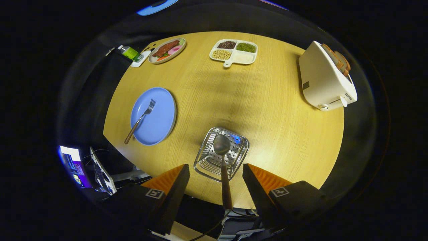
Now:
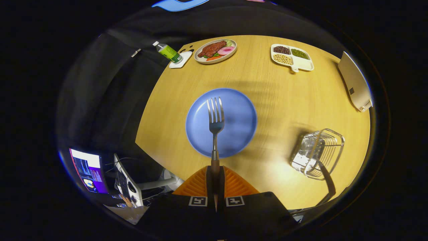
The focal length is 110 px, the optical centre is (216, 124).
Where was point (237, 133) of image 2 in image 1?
[162, 126]
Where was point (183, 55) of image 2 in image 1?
[145, 54]
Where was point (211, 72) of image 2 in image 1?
[157, 72]
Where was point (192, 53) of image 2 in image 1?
[150, 52]
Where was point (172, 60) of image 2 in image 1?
[133, 59]
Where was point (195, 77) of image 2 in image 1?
[145, 76]
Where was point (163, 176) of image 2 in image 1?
[134, 169]
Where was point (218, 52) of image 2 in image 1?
[168, 52]
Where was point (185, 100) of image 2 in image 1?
[134, 97]
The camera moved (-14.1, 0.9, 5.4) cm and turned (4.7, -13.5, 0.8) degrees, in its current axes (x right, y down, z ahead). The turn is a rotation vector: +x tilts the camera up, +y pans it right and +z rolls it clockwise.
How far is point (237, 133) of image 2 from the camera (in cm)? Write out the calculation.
Same point in image 1: (162, 126)
Lens distortion: too large to triangulate
Depth by eye ~ 27.7 cm
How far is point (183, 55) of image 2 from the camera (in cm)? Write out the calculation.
Same point in image 1: (145, 54)
Lens distortion: too large to triangulate
Depth by eye ~ 48.4 cm
